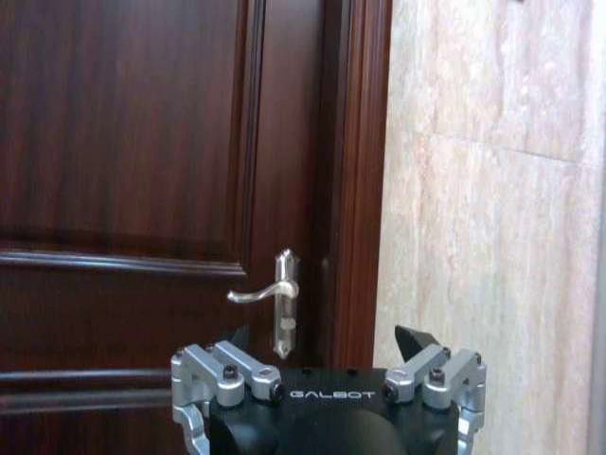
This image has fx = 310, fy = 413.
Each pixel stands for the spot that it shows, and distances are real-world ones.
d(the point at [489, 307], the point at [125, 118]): 64.5 cm
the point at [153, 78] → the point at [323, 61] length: 28.4 cm
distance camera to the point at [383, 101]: 46.5 cm
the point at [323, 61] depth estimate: 55.1 cm
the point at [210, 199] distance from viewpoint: 51.1 cm
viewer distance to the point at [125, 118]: 48.0 cm
